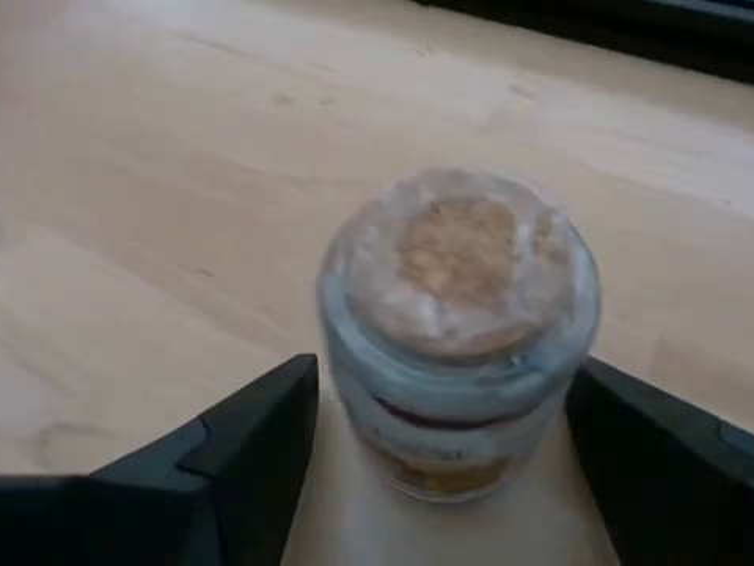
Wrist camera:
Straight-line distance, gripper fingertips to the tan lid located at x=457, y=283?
0.05 meters.
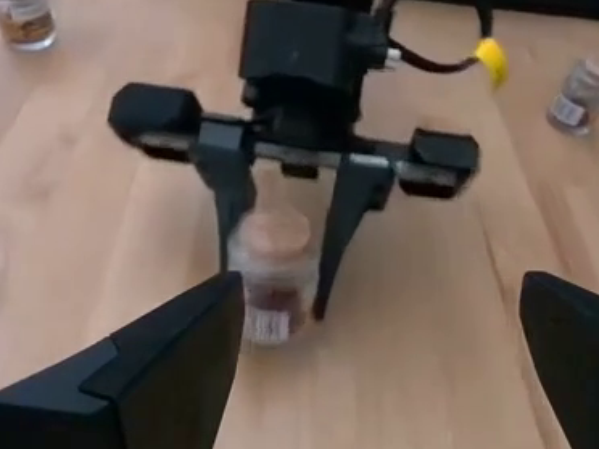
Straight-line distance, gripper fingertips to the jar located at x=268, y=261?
0.11 meters.
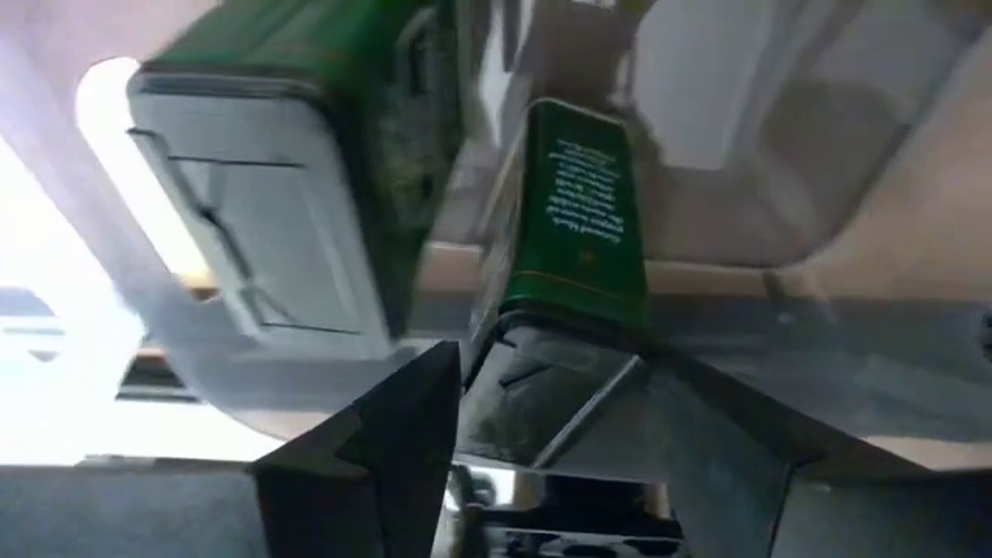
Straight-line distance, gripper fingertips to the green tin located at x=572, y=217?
0.03 meters.
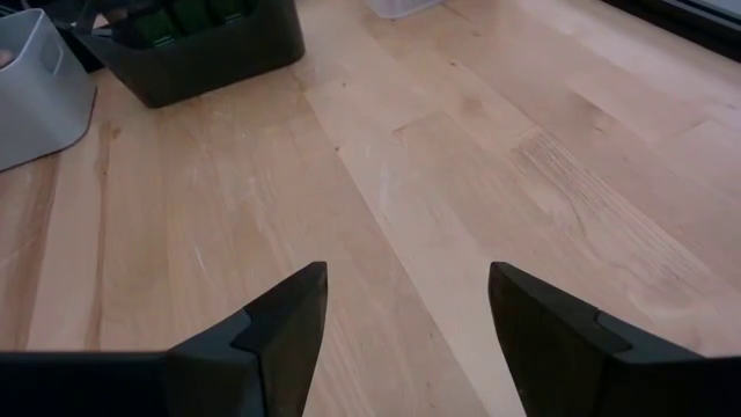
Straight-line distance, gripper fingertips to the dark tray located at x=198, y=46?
0.33 meters.
